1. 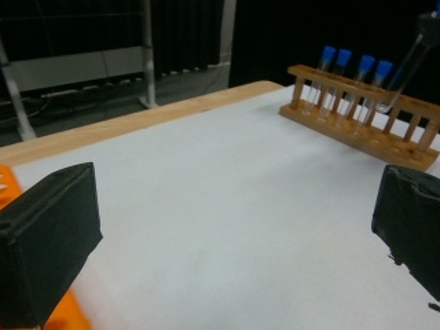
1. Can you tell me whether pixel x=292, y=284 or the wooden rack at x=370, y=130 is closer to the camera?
pixel x=292, y=284
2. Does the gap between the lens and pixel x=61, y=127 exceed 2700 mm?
no
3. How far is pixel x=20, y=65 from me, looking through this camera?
1416 mm or so.
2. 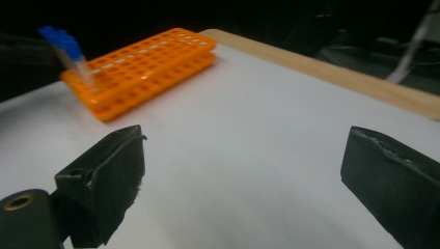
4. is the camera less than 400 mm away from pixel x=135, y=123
yes
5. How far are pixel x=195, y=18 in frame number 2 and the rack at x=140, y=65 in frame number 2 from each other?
Close to 1187 mm.
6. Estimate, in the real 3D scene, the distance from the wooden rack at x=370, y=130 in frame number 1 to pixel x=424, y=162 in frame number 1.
Around 97 mm.
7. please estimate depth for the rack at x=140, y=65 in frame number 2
366 mm from the camera.
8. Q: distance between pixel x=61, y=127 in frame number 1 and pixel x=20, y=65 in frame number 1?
About 380 mm apart.
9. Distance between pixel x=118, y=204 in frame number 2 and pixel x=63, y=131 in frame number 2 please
roughly 325 mm
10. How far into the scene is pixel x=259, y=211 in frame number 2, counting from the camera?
About 222 mm.
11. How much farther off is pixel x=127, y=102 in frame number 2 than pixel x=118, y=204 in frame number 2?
Pixel x=127, y=102 in frame number 2 sits 266 mm further back.
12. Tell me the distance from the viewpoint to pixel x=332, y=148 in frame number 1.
463 mm.
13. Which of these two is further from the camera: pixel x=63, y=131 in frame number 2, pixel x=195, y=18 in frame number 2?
Pixel x=195, y=18 in frame number 2 lies farther out.
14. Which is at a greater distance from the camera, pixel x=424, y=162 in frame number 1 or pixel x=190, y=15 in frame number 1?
Pixel x=190, y=15 in frame number 1 is the farther one.
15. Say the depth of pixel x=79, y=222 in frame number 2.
Close to 61 mm.
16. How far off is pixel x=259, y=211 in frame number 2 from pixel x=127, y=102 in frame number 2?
It's about 244 mm.
